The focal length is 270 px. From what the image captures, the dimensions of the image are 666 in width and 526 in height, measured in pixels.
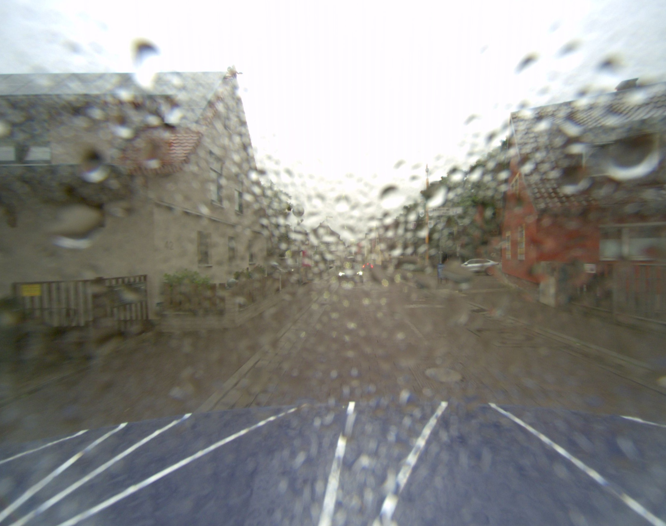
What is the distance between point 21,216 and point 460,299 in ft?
43.2

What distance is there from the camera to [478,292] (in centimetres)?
1274

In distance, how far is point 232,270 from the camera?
1021 cm

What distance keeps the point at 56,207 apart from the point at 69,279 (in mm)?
1532

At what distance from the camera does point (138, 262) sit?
20.1 ft

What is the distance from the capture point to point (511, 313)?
7940mm

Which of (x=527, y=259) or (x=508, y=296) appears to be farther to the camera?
(x=508, y=296)

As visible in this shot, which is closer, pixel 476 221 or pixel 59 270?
pixel 59 270

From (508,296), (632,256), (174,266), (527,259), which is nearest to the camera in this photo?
(174,266)

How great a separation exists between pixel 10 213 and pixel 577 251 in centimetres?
1429

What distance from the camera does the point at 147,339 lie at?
617 centimetres

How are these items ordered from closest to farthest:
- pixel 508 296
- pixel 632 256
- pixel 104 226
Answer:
pixel 104 226, pixel 632 256, pixel 508 296

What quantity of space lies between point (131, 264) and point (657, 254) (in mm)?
13696

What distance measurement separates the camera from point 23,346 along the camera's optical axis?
4.98 metres

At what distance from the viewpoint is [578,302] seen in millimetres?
6753

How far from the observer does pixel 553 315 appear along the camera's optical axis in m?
7.40

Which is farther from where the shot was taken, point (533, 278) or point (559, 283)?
point (533, 278)

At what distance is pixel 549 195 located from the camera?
8424mm

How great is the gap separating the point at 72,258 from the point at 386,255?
46396 millimetres

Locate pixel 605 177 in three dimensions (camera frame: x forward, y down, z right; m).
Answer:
(7.76, -2.60, 8.34)

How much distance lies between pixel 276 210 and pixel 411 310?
16.4 m

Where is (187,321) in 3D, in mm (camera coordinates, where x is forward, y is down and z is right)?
(6057, 1247, -3054)

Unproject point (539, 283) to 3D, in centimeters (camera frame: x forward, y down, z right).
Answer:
(826, 66, 664)
